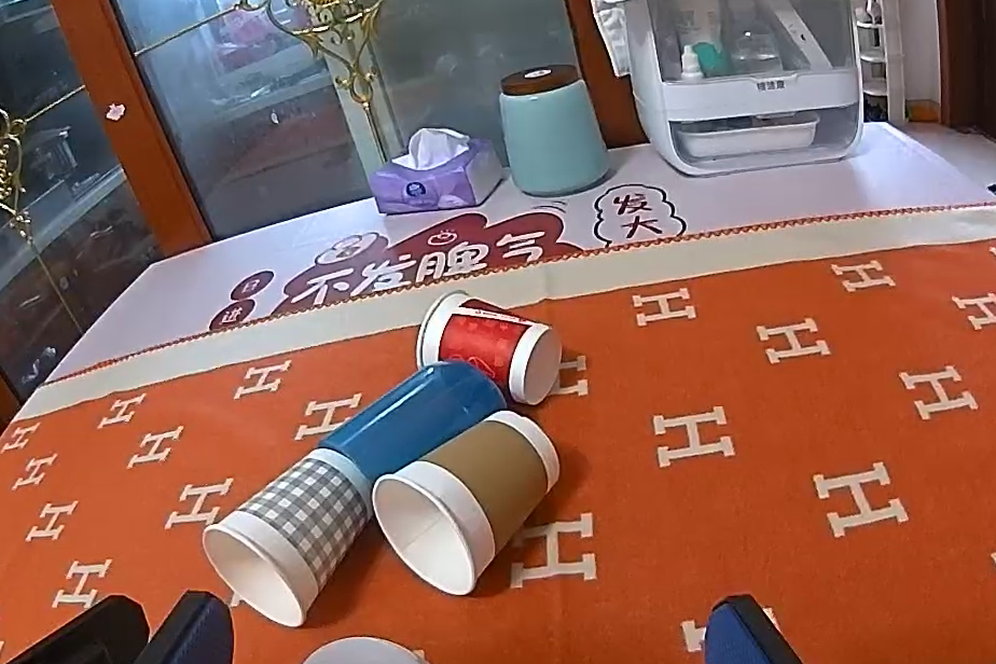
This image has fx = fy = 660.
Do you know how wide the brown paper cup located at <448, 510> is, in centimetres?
Approximately 6.1 centimetres.
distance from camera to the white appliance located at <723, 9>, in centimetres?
The depth is 57.8 centimetres.
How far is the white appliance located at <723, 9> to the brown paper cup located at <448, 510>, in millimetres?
I get 634 millimetres.
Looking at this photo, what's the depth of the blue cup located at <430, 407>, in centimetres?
Its depth is about 39.9 centimetres.
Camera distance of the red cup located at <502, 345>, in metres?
The depth is 0.432 metres.
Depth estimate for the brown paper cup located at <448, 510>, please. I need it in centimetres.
It's 31.5 centimetres away.
